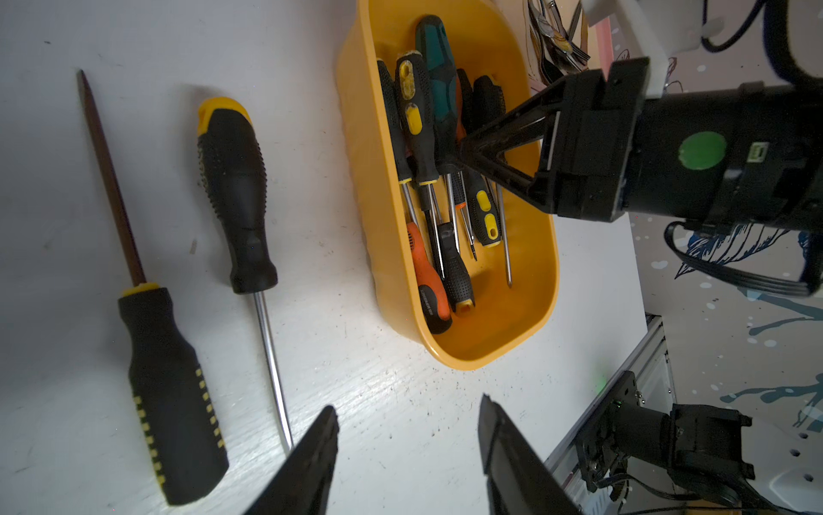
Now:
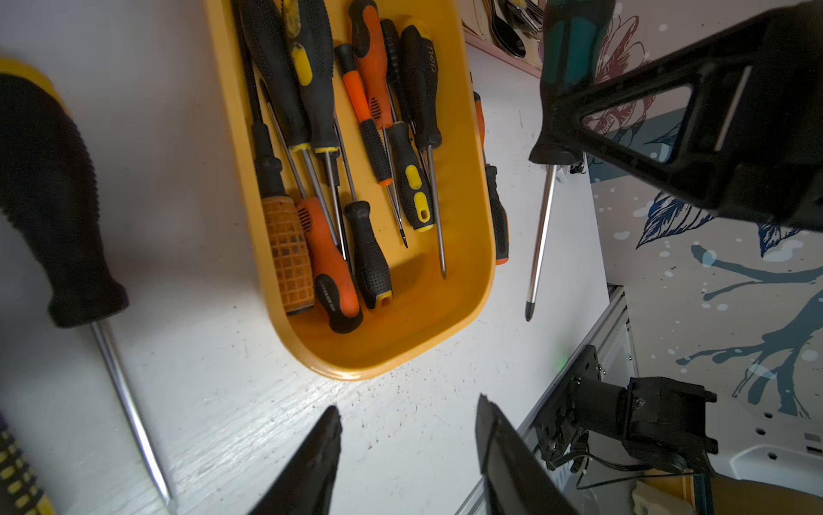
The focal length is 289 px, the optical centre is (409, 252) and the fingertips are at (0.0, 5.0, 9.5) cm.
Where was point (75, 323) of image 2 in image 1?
[246, 291]
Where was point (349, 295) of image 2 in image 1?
[443, 302]
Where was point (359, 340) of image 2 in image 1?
[452, 339]
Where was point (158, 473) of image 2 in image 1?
[285, 423]
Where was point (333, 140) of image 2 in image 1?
[435, 174]
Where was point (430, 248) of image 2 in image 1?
[496, 262]
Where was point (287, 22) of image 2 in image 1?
[404, 88]
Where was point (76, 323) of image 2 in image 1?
[247, 291]
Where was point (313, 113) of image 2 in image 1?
[420, 154]
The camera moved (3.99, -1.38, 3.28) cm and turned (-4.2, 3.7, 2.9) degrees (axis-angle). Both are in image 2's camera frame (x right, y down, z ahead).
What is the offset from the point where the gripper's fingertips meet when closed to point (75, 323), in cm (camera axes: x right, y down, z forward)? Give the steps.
Same point in image 1: (246, 291)
Lens distortion: small
Without the rotation = (246, 291) rotated by (4.2, -3.7, -2.9) degrees = (224, 280)
Parallax in x = 224 − 75 = 149 px
Pixels from centre = 224 − 409 = -185 px
Depth = (focal length × move right − pixels from centre × move ahead) / parallax = (289 × 3.99 − (-185) × 3.28) / 149 = (1153.11 − (-606.8)) / 149 = 1759.91 / 149 = 11.8 cm
Right of the camera ≈ -13.7 cm
Down from the camera ≈ 2.7 cm
Offset = (right, down, depth) − fingertips = (-13.7, 2.7, 11.8) − (0.0, 5.0, 9.5) = (-13.7, -2.3, 2.3) cm
Is that point where the fingertips would close? no
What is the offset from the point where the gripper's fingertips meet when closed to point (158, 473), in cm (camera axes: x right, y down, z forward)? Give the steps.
Same point in image 1: (285, 423)
Lens distortion: small
Without the rotation = (285, 423) rotated by (4.2, -3.7, -2.9) degrees = (276, 406)
Parallax in x = 276 − 158 = 118 px
Pixels from centre = 276 − 409 = -133 px
Depth = (focal length × move right − pixels from centre × move ahead) / parallax = (289 × 3.99 − (-133) × 3.28) / 118 = (1153.11 − (-436.24)) / 118 = 1589.35 / 118 = 13.5 cm
Right of the camera ≈ -11.8 cm
Down from the camera ≈ 9.7 cm
Offset = (right, down, depth) − fingertips = (-11.8, 9.7, 13.5) − (0.0, 5.0, 9.5) = (-11.8, 4.7, 4.0) cm
Is that point where the fingertips would close? no
